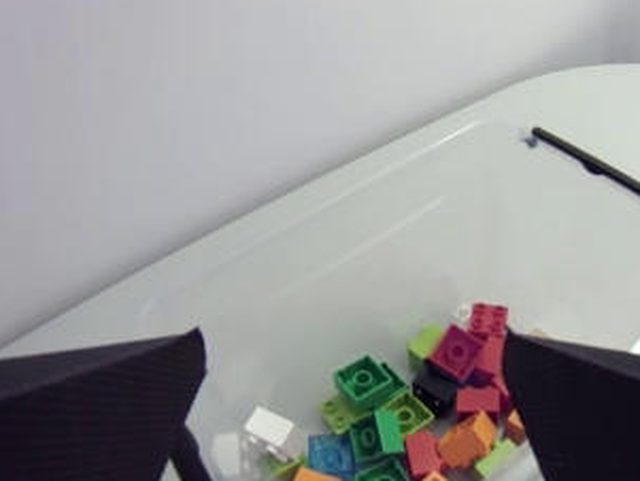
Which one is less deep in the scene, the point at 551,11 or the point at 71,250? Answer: point at 71,250
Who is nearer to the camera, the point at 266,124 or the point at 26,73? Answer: point at 26,73
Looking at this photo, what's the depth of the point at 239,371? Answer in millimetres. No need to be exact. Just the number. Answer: 298
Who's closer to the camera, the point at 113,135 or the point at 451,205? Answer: point at 451,205
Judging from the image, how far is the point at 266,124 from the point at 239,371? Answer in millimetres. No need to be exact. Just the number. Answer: 324
